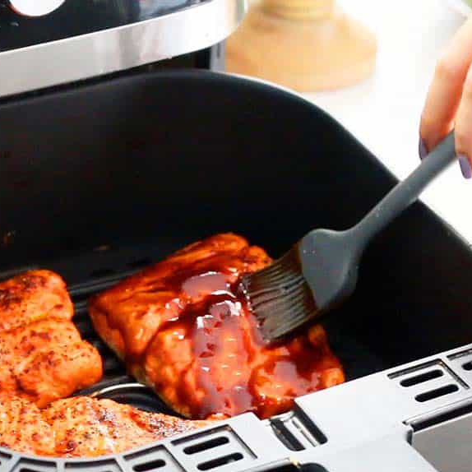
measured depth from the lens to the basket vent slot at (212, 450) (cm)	63
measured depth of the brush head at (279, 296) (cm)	82
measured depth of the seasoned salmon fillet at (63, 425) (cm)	74
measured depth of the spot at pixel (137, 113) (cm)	85
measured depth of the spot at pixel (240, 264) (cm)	84
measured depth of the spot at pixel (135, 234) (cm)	88
